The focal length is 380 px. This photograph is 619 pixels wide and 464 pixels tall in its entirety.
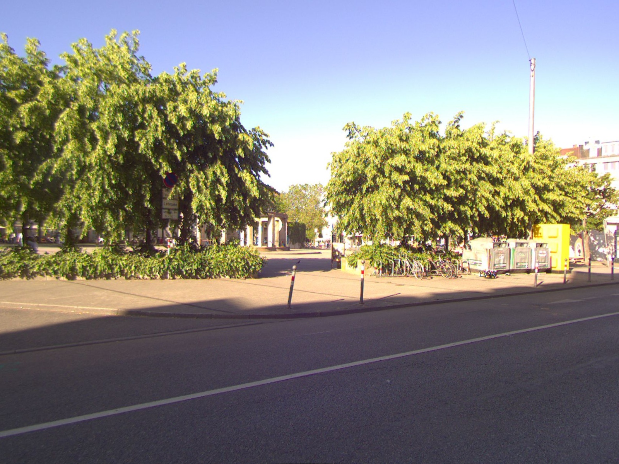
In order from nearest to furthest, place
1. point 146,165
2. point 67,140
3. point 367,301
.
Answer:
point 367,301 → point 67,140 → point 146,165

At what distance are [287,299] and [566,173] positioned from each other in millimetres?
18658

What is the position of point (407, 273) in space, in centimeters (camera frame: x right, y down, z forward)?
(416, 168, 1611)

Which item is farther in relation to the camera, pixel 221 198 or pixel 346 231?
pixel 346 231

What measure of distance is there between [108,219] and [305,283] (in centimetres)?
656

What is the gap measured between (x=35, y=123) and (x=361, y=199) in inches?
457

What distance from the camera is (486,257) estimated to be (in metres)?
16.9

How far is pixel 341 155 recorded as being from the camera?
17358mm

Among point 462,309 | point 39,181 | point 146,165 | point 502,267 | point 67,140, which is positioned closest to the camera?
point 462,309

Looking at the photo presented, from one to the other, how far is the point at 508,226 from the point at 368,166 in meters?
9.30

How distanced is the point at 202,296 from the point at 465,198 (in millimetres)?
13169

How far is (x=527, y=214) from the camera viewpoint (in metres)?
19.7

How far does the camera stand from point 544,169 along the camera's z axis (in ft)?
66.2

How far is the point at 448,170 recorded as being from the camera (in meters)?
16.2

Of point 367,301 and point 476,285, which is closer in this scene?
point 367,301

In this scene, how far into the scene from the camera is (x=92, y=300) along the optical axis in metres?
8.81

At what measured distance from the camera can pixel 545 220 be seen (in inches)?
807

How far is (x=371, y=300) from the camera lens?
9.62 meters

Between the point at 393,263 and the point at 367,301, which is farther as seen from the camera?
the point at 393,263

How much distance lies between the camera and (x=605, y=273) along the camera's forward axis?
18222mm

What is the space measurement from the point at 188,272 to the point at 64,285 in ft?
13.0

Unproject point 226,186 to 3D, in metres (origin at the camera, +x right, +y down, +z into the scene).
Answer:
(-3.01, -1.59, 13.79)

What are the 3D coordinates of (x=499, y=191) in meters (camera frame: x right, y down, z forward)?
(8.82, -1.77, 17.67)
